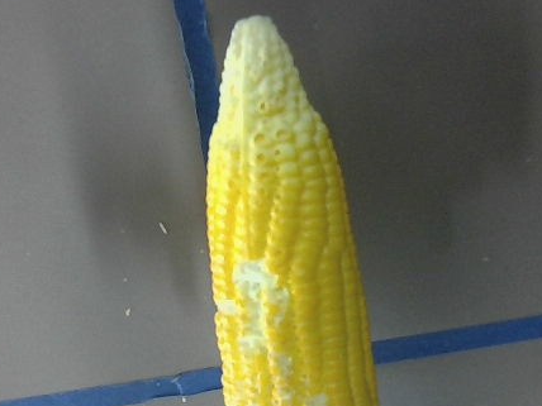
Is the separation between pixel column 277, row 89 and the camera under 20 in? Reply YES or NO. YES.
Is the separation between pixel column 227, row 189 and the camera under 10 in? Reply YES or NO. YES.
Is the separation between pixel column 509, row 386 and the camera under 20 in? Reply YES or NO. YES.
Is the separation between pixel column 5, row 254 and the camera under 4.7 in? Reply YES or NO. NO.
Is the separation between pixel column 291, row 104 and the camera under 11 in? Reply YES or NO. YES.
